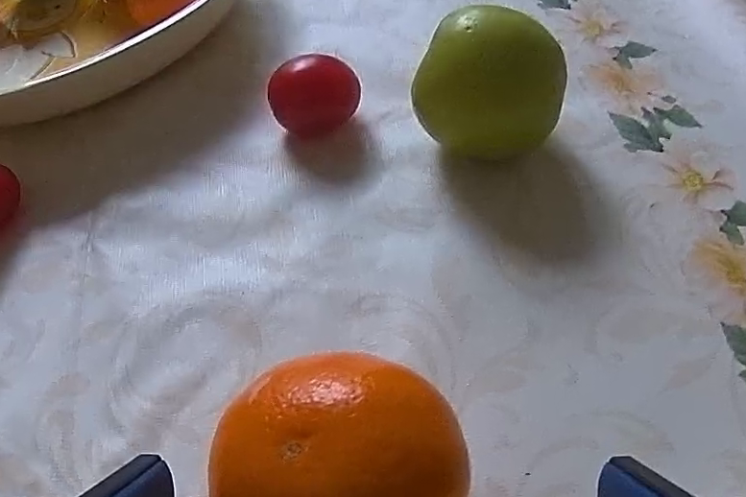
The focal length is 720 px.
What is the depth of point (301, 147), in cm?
24.8
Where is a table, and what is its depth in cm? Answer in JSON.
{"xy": [141, 339], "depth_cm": 20.4}
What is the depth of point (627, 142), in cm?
24.4
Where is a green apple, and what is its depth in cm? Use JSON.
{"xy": [489, 80], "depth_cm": 21.0}
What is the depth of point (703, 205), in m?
0.22
